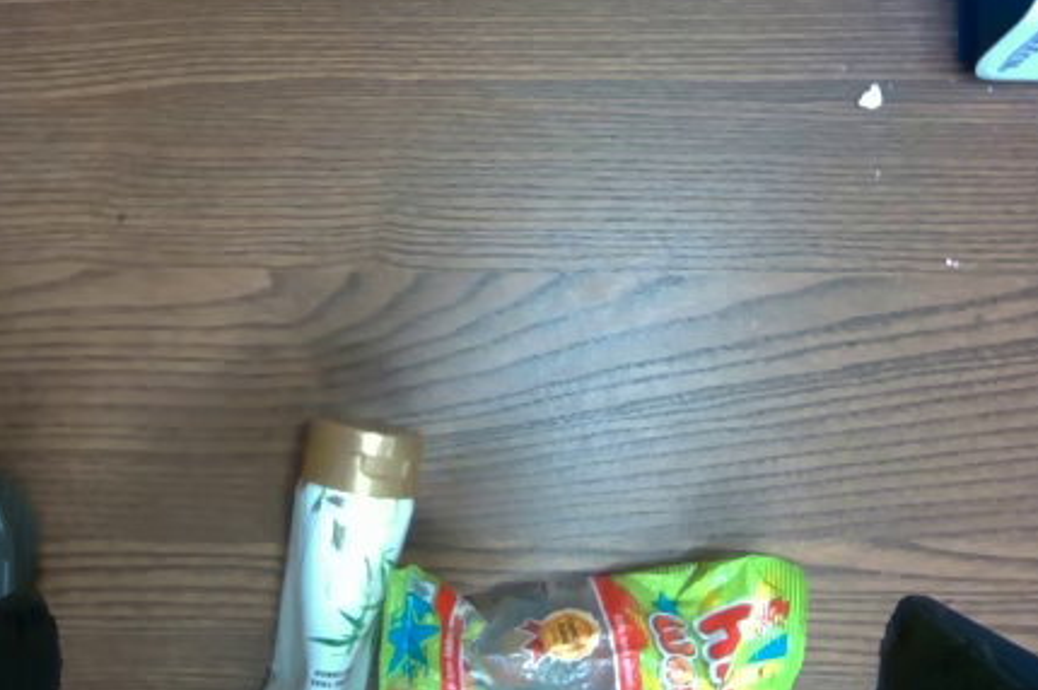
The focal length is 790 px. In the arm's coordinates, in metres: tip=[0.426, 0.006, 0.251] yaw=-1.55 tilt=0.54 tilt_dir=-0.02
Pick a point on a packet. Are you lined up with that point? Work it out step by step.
Packet: at (578, 683)
Spot straight below the gripper: (444, 484)
Offset right in the image ~ 0.053 m
Offset up in the image ~ -0.074 m
Image right, in the arm's axes = (cos(yaw), sin(yaw)) = (cos(-1.55), sin(-1.55)) = (0.021, -1.000)
Image up, in the arm's axes = (-sin(yaw), cos(yaw)) = (1.000, 0.021)
Move = offset right * image right + offset up * image up = 0.053 * (0.021, -1.000) + (-0.074) * (1.000, 0.021) = (-0.073, -0.055) m
Target = tip + move = (0.426, 0.006) + (-0.073, -0.055) = (0.353, -0.049) m
Length of the move = sqrt((-0.073)**2 + (-0.055)**2) = 0.091 m
Lined up (within 0.02 m)? 0.091 >= 0.02, so no
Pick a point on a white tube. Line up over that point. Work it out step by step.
White tube: at (363, 459)
Spot straight below the gripper: (444, 484)
Offset right in the image ~ -0.032 m
Offset up in the image ~ 0.013 m
Image right, in the arm's axes = (cos(yaw), sin(yaw)) = (cos(-1.55), sin(-1.55)) = (0.021, -1.000)
Image up, in the arm's axes = (-sin(yaw), cos(yaw)) = (1.000, 0.021)
Move = offset right * image right + offset up * image up = -0.032 * (0.021, -1.000) + 0.013 * (1.000, 0.021) = (0.012, 0.032) m
Target = tip + move = (0.426, 0.006) + (0.012, 0.032) = (0.438, 0.038) m
Length of the move = sqrt(0.012**2 + 0.032**2) = 0.034 m
Lined up before the move (within 0.02 m)? 0.034 >= 0.02, so no
